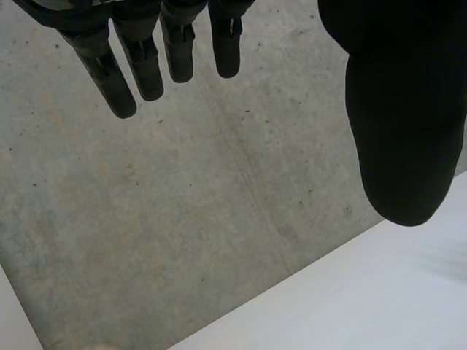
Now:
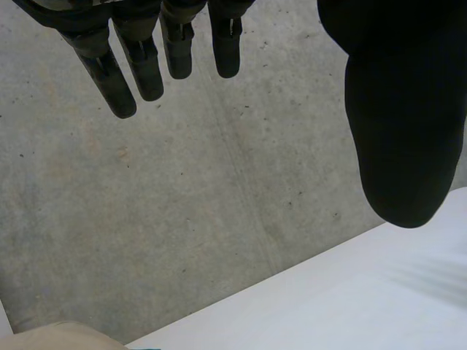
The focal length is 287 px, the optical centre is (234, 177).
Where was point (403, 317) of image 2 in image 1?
[424, 312]
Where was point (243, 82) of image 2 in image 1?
[241, 87]
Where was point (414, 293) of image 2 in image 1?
[433, 286]
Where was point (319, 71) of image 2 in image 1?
[316, 66]
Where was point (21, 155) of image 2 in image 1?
[34, 184]
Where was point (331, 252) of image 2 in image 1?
[346, 247]
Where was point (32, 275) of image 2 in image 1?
[58, 299]
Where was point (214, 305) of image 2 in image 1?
[235, 310]
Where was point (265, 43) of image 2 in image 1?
[259, 45]
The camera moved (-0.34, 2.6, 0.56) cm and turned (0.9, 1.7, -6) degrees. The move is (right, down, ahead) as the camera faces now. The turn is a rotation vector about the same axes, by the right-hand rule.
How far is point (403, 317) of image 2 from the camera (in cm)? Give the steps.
In image 1: (424, 312)
Lens distortion: small
With the camera's turn undone = (424, 312) rotated by (-0.9, -1.7, 6) degrees = (398, 334)
Parallax in y = 334 - 317 = 17 px
Pixels from centre = 334 - 177 = 157 px
Depth = (focal length * move down - pixels from centre * move ahead) / parallax = (287 * 2.6 - 157 * 0.56) / 17 = (746.2 - 87.92) / 17 = 658.28 / 17 = 38.7 cm
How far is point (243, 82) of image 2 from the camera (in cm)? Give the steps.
In image 1: (241, 87)
Lens distortion: small
With the camera's turn undone = (241, 87) rotated by (-0.9, -1.7, 6) degrees = (242, 93)
Parallax in y = 93 - 82 = 11 px
Pixels from centre = 93 - 177 = -84 px
Depth = (focal length * move down - pixels from centre * move ahead) / parallax = (287 * 2.6 - (-84) * 0.56) / 11 = (746.2 - (-47.04)) / 11 = 793.24 / 11 = 72.1 cm
